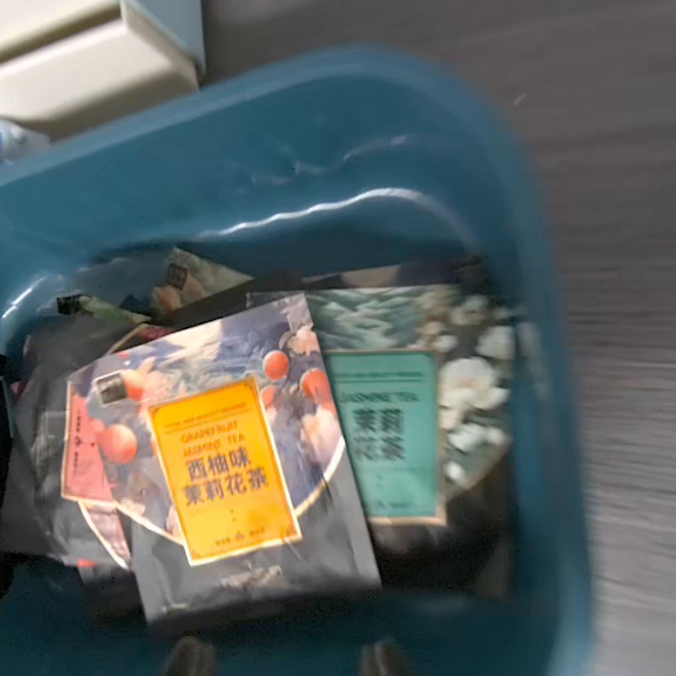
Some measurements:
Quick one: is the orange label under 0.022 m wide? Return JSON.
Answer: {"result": false}
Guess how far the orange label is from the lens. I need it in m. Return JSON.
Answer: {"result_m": 0.172}
